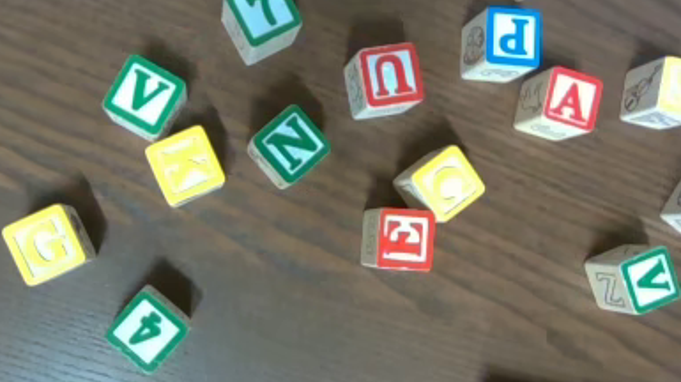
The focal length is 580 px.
Could you estimate how far point x=595, y=368 is from the camera in centimeters? A rough figure will do. About 35 cm.
Need depth of point x=168, y=22 from the camera. [centimeters] A rough figure will do. About 30 cm.
Quick one: depth of point x=329, y=23 in centimeters? A rough figure will do. About 32 cm.
Distance of point x=351, y=149 from the lens in centimeters? A rough figure will do. About 32 cm.
Less than 20 cm from the camera: is that where point x=634, y=377 is? No.
Find how much deeper point x=680, y=36 is than point x=6, y=356 in this image. [centimeters] A rough figure will do. About 11 cm.
